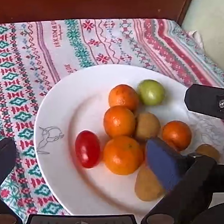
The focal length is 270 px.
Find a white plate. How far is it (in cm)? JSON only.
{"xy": [57, 175], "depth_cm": 19.5}
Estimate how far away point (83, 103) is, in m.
0.264
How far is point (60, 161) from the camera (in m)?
0.207
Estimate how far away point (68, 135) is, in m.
0.232
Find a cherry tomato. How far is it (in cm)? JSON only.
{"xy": [87, 150], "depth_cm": 21.1}
